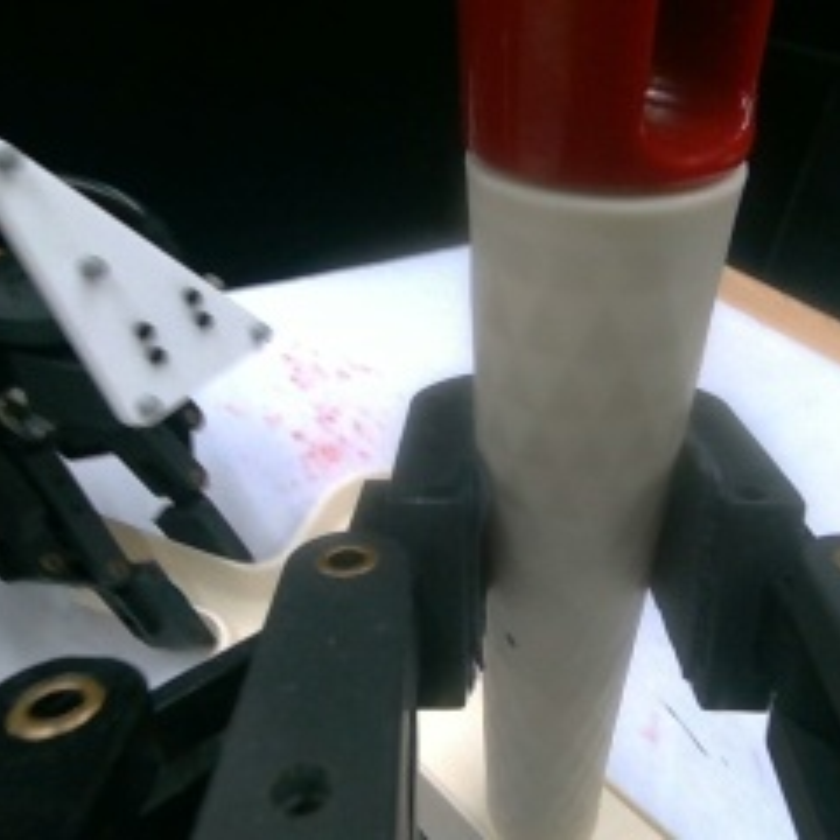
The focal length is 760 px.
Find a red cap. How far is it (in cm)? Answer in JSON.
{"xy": [610, 82], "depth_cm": 5.5}
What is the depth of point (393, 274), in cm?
53.9
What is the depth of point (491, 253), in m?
0.07
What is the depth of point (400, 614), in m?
0.06
